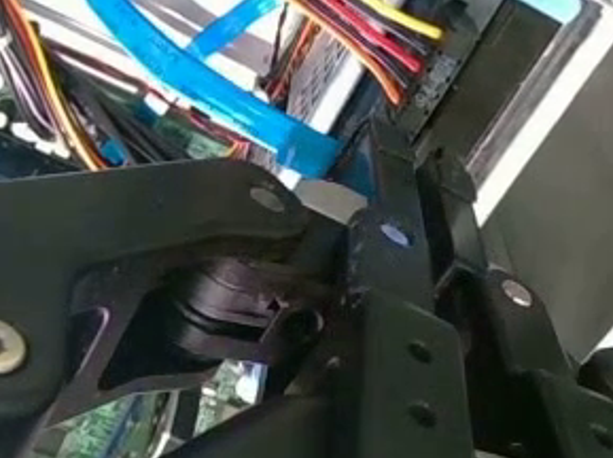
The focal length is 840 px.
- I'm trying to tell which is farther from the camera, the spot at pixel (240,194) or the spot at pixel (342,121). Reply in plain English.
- Out of the spot at pixel (240,194) and the spot at pixel (342,121), the one further from the camera is the spot at pixel (342,121).
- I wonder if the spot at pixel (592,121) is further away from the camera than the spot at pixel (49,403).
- Yes
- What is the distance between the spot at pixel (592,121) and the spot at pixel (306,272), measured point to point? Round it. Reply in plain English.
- Measured in 3D, the distance from the spot at pixel (592,121) to the spot at pixel (306,272) is 8 in.
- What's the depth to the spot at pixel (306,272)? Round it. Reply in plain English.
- The distance between the lens and the spot at pixel (306,272) is 5 in.
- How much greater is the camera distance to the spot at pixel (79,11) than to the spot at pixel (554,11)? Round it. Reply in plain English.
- From the camera, the spot at pixel (79,11) is more distant than the spot at pixel (554,11) by 7 in.
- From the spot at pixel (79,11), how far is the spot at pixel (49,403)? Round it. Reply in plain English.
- The distance separating the spot at pixel (79,11) and the spot at pixel (49,403) is roughly 11 in.
